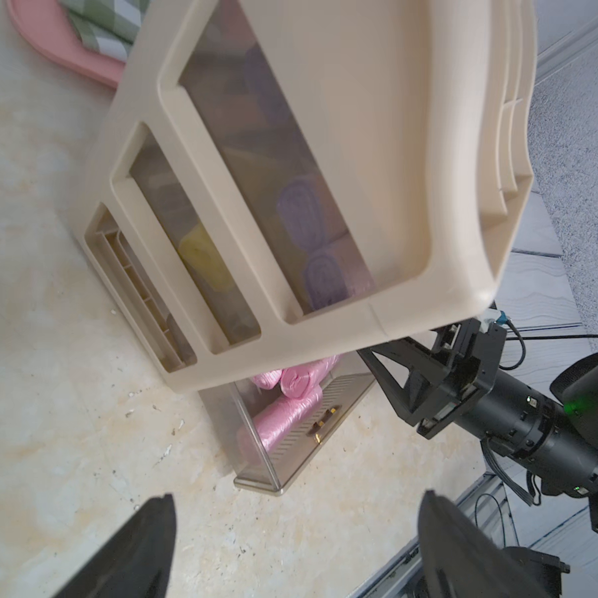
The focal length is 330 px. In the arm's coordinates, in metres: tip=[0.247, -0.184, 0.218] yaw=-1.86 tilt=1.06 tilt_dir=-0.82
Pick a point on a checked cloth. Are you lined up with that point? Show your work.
Checked cloth: at (104, 20)
Where the gripper would land if lowered straight down: (92, 479)
Offset right in the image ≈ -0.068 m, after correcting for the viewing angle (in raw pixels, the point is right of the landing spot)
Offset up in the image ≈ 0.358 m
Image right, in the arm's axes = (cos(yaw), sin(yaw)) = (cos(-1.86), sin(-1.86)) = (-0.285, -0.958)
Image up, in the arm's axes = (-sin(yaw), cos(yaw)) = (0.958, -0.285)
Move = offset right × image right + offset up × image up = -0.068 × (-0.285, -0.958) + 0.358 × (0.958, -0.285) = (0.362, -0.037) m
New position = tip + move = (0.247, -0.184) + (0.362, -0.037) = (0.609, -0.221) m
Distance to move = √(0.362² + (-0.037)²) = 0.364 m
Lined up (within 0.02 m)? 0.364 ≥ 0.02, so no
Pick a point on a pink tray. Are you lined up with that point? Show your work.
Pink tray: at (67, 58)
Where the gripper would land if lowered straight down: (92, 479)
Offset right in the image ≈ -0.084 m
Offset up in the image ≈ 0.304 m
Image right, in the arm's axes = (cos(yaw), sin(yaw)) = (cos(-1.86), sin(-1.86)) = (-0.285, -0.958)
Image up, in the arm's axes = (-sin(yaw), cos(yaw)) = (0.958, -0.285)
Move = offset right × image right + offset up × image up = -0.084 × (-0.285, -0.958) + 0.304 × (0.958, -0.285) = (0.315, -0.006) m
New position = tip + move = (0.247, -0.184) + (0.315, -0.006) = (0.562, -0.190) m
Distance to move = √(0.315² + (-0.006)²) = 0.315 m
Lined up (within 0.02 m)? 0.315 ≥ 0.02, so no
